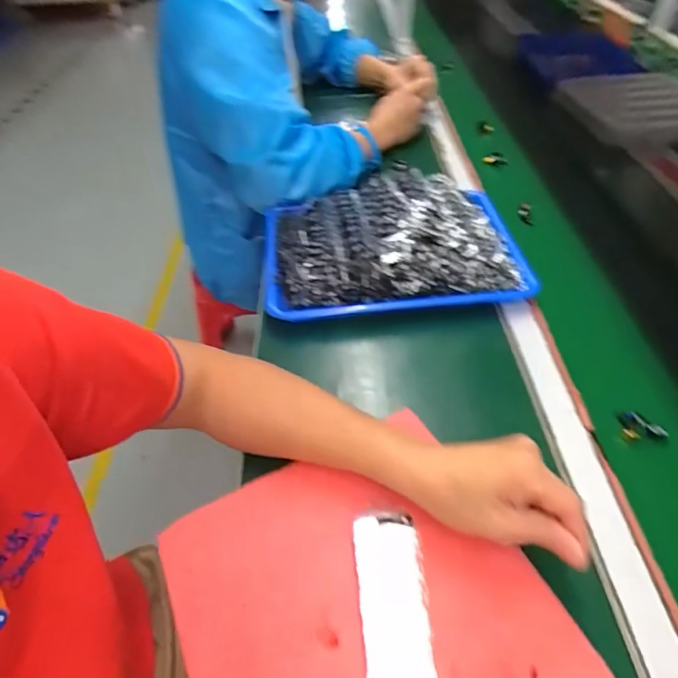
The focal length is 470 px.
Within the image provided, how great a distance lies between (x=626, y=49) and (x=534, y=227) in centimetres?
92.7

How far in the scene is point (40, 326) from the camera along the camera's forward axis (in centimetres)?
29.5

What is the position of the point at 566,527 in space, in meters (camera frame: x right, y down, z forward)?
(0.161, 0.134, 0.330)

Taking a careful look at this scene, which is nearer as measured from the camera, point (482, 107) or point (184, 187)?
point (184, 187)

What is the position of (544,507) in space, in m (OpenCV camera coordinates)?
(0.147, 0.120, 0.333)

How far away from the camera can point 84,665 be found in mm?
337

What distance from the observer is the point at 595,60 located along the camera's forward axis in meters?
1.32

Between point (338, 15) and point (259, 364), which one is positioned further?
point (338, 15)

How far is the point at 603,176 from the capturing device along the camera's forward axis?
1.63m

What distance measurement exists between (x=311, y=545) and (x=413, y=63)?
3.012 ft

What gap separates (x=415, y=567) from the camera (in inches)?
14.10

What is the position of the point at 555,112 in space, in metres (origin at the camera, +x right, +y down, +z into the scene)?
(0.628, -0.658, 1.356)

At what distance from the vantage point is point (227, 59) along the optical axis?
2.238ft

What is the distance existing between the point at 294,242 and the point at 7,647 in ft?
1.62

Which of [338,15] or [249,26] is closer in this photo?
[249,26]

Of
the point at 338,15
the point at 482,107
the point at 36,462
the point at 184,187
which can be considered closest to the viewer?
the point at 36,462

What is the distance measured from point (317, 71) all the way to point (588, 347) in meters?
0.84

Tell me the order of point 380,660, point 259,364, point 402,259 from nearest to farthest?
point 380,660
point 259,364
point 402,259

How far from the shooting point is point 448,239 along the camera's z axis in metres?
0.55

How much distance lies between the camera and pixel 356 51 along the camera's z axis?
3.421 feet

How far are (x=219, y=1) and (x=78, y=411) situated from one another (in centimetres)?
63.8

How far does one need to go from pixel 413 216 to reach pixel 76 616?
19.76 inches

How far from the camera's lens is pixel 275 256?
62.8 cm
